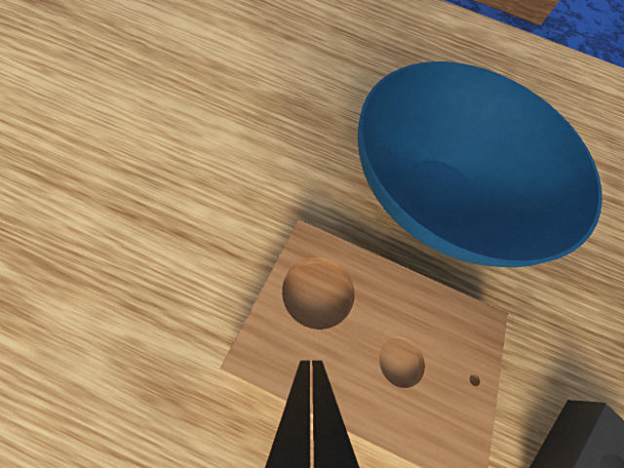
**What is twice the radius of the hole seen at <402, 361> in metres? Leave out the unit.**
0.030

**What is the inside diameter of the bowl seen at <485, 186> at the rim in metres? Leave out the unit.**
0.186

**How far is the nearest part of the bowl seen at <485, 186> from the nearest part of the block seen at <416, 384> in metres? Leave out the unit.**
0.020

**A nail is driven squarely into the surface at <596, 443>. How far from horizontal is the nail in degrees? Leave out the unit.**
90

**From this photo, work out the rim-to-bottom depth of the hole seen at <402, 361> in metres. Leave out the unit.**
0.007

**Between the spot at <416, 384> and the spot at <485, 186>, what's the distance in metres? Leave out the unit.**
0.200

